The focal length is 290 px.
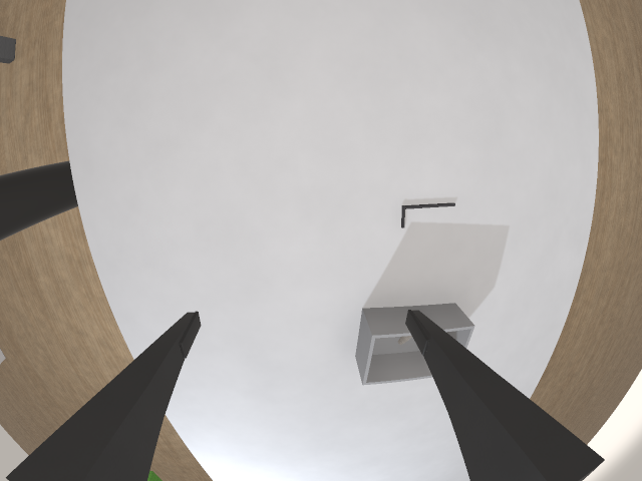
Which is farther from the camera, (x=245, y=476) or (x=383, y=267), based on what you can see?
(x=245, y=476)

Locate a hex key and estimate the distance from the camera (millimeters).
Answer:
(420, 206), 238 millimeters

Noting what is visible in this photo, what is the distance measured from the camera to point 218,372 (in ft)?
0.943

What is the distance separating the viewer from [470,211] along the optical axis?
0.810 feet

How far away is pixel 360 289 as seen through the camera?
26.3 centimetres

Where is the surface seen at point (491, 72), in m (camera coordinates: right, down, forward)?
(0.160, -0.154, 0.204)

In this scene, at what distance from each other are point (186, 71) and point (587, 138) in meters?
0.436

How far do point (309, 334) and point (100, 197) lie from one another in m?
0.245

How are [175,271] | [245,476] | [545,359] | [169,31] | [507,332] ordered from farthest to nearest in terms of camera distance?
[245,476]
[545,359]
[507,332]
[175,271]
[169,31]

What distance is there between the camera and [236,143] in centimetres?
21.2

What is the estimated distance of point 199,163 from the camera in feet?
0.702

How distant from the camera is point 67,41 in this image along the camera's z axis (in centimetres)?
15.4

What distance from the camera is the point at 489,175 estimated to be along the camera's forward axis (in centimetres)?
23.7

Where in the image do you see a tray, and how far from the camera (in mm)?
(406, 354), 289 mm

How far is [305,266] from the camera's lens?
251 millimetres

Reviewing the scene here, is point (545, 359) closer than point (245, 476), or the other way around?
point (545, 359)

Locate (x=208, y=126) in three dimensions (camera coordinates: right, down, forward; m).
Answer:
(-0.089, -0.091, 0.205)

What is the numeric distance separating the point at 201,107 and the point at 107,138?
0.096m

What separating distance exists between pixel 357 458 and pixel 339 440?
0.077 meters
